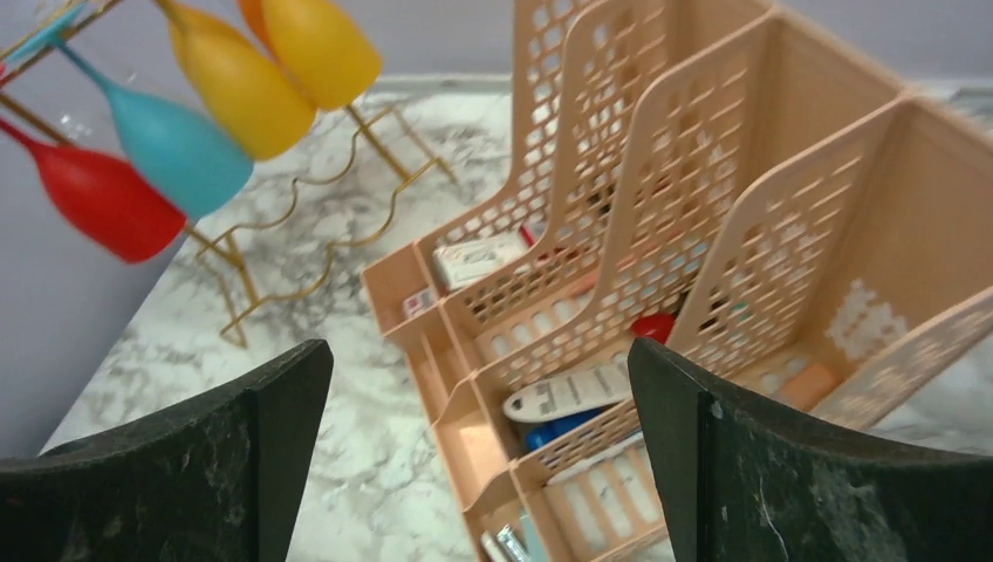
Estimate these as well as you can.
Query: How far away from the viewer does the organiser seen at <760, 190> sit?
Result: 21.7 cm
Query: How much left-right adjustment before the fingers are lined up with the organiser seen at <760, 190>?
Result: 11.8 cm to the right
